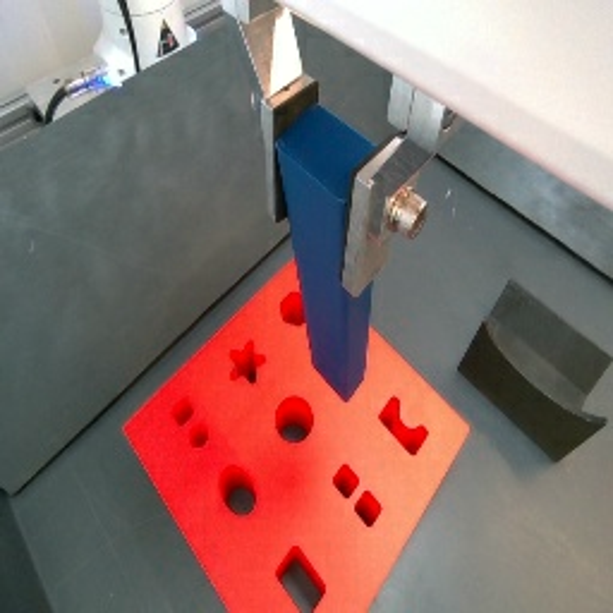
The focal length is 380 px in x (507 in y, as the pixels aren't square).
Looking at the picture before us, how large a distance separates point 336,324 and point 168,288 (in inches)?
11.34

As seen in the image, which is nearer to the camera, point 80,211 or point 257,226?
point 80,211

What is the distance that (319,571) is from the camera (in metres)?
0.292

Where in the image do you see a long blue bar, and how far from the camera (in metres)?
[334, 278], 0.163 metres

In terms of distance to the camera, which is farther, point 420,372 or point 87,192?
point 420,372

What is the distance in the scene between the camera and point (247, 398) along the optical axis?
0.356 meters

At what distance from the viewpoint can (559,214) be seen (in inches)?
20.09

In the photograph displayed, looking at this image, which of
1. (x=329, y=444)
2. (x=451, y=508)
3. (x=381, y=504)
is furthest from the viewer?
(x=451, y=508)

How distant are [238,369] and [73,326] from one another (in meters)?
0.168

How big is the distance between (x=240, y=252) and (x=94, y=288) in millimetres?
167

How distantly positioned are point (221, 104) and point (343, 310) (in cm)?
34.8

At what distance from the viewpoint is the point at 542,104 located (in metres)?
0.061

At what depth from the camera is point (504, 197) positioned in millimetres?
547

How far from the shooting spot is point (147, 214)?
0.408 m

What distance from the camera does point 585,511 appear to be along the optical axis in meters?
0.362

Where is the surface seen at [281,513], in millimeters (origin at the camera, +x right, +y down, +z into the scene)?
(-15, 127, 310)

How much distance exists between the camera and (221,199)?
1.484ft

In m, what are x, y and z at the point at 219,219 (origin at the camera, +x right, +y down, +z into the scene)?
(-0.097, -0.081, 0.452)
